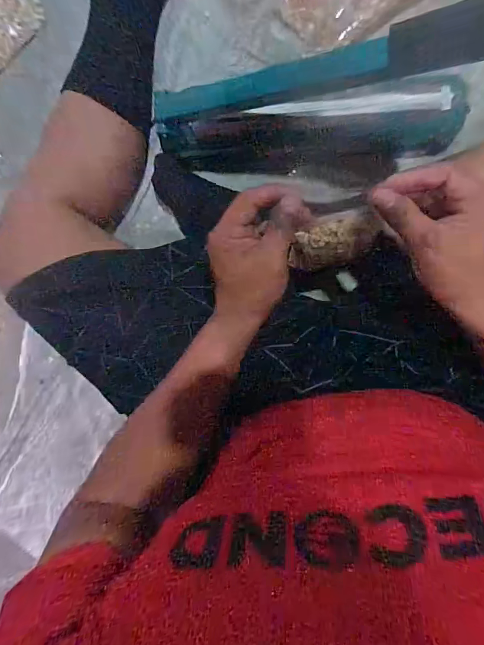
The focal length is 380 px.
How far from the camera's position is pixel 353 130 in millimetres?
485

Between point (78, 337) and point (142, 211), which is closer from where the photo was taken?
point (78, 337)

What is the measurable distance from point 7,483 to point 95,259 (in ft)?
1.641

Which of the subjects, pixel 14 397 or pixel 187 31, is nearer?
pixel 187 31

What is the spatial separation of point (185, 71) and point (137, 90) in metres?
0.074

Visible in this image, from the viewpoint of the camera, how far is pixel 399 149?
1.557ft

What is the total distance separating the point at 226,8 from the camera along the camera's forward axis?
1.587ft

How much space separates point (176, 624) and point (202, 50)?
644 millimetres

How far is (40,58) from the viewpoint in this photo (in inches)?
21.27

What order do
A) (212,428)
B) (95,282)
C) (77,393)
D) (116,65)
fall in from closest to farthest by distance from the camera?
(212,428)
(95,282)
(116,65)
(77,393)

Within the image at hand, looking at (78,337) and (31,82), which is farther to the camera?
(31,82)

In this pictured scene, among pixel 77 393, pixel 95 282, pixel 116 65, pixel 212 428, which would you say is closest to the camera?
pixel 212 428

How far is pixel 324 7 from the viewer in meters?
0.440

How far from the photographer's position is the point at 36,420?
67.3 centimetres

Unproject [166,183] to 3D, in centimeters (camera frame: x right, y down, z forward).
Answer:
(-10.2, -19.7, 51.5)

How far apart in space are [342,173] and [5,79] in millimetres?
516

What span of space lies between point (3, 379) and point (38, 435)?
108mm

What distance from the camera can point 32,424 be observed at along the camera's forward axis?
0.676 metres

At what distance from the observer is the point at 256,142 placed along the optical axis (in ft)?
1.689

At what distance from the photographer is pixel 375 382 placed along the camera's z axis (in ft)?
1.261

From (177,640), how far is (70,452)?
43.6 centimetres

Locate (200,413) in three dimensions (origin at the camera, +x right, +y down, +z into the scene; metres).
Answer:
(-0.036, 0.079, 0.366)

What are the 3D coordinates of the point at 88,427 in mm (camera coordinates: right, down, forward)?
(-243, 160, 654)
